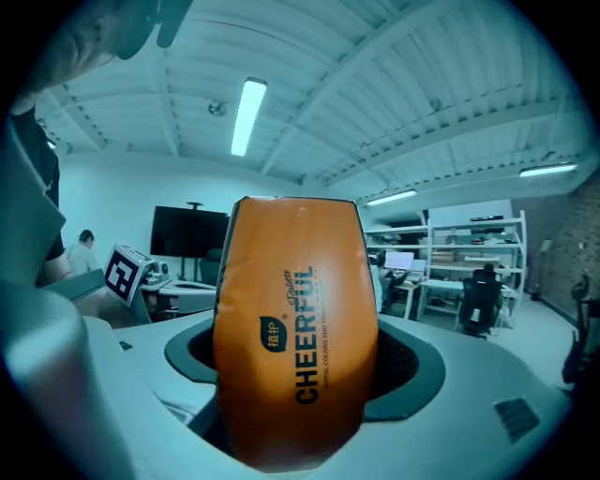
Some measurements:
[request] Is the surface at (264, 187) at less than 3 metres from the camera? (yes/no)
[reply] no
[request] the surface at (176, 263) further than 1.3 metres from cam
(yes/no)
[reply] yes
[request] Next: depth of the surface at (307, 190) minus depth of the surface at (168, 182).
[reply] 2.30 metres
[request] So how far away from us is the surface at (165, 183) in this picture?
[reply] 3.06 metres
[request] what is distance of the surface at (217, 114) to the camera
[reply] 2.32 metres
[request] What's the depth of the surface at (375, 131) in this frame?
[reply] 2.63 metres
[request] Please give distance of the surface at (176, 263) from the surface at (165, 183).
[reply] 2.29 metres
